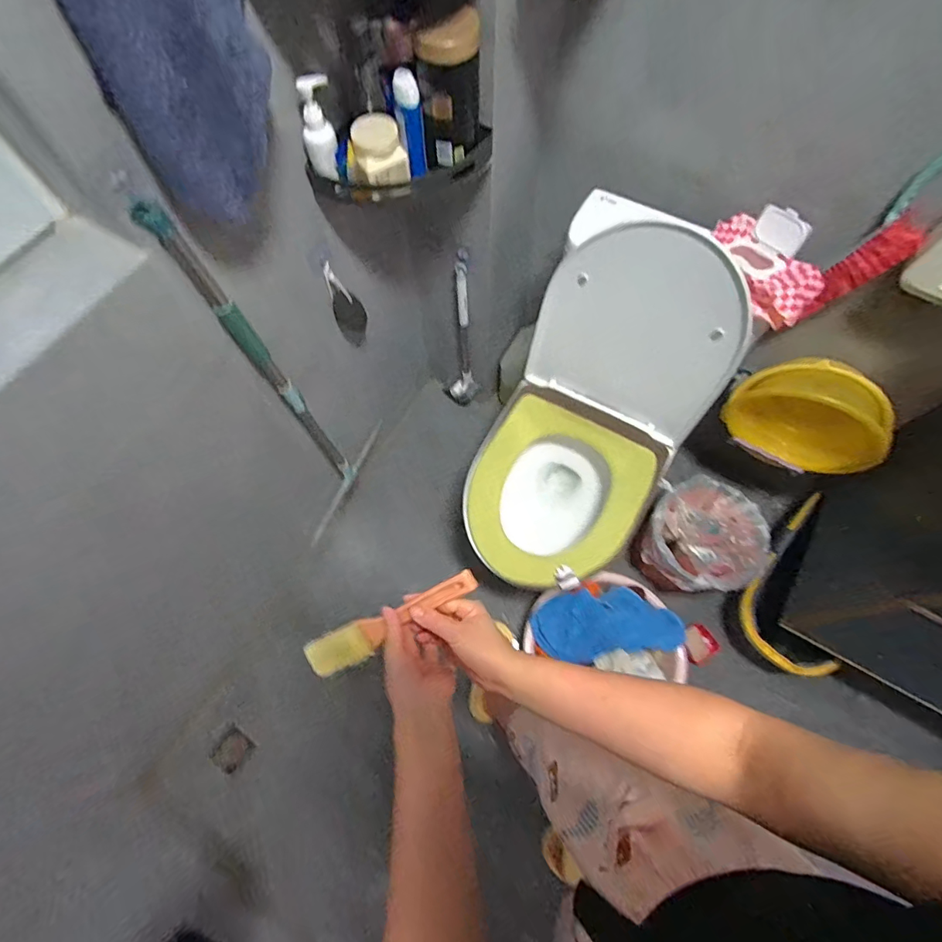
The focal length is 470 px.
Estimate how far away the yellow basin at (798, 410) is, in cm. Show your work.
Edges: (720, 416), (896, 416)
Actual size across the view ≈ 39.1 cm
Apparent size = 896 − 720 = 176 px
Distance = focal length × actual size ÷ apparent size = 470 × 39.1 ÷ 176 = 104.4 cm
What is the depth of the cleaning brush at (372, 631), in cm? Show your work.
Edges: (309, 666), (477, 582)
Actual size across the view ≈ 19.7 cm
Apparent size = √((477 − 309)² + (666 − 582)²) = 188 px
Distance = focal length × actual size ÷ apparent size = 470 × 19.7 ÷ 188 = 49.2 cm
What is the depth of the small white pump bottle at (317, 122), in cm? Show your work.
Edges: (309, 74), (327, 180)
Actual size across the view ≈ 15.0 cm
Apparent size = √((327 − 309)² + (180 − 74)²) = 108 px
Distance = focal length × actual size ÷ apparent size = 470 × 15.0 ÷ 108 = 65.3 cm
